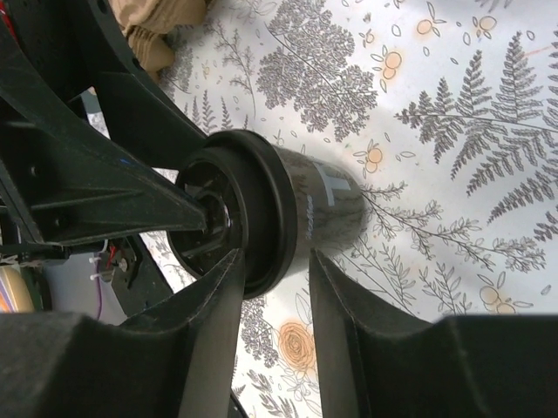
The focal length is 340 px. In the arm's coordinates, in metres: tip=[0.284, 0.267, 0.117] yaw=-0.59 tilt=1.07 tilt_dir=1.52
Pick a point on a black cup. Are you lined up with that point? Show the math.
Black cup: pixel (277, 204)
Where the gripper would land if it went straight down: (288, 254)
Offset right in the image ~ -0.001 m
Offset up in the image ~ 0.023 m
Image right, in the arm's axes = (cos(yaw), sin(yaw)) = (cos(-0.59), sin(-0.59)) = (0.831, -0.556)
Image up, in the arm's axes = (-sin(yaw), cos(yaw)) = (0.556, 0.831)
Move = offset right * image right + offset up * image up = -0.001 * (0.831, -0.556) + 0.023 * (0.556, 0.831) = (0.012, 0.020) m
Target = tip + move = (0.284, 0.267) + (0.012, 0.020) = (0.296, 0.287) m
Distance to move = sqrt(0.012**2 + 0.020**2) = 0.023 m
Lined up (within 0.02 m)? 0.023 >= 0.02, so no
